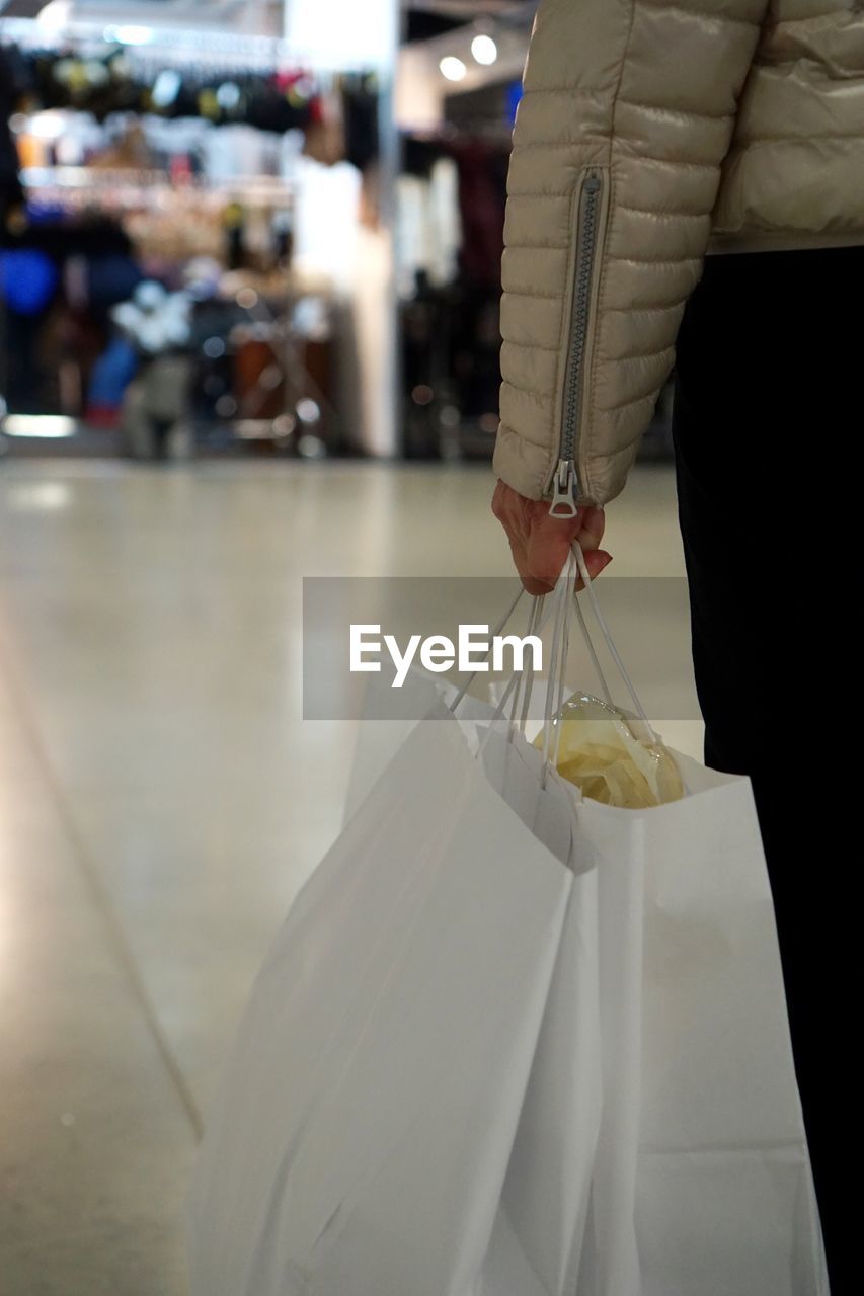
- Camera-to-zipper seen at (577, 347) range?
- Approximately 1.57 m.
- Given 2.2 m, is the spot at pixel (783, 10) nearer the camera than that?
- Yes.
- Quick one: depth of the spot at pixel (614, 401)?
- Approximately 1.58 m.
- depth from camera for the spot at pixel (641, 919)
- Approximately 1.45 m.
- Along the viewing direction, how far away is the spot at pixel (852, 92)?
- Approximately 1.50 m.
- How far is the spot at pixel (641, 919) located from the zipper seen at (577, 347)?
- Approximately 0.39 m.
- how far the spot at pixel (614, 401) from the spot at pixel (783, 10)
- Approximately 0.27 m.
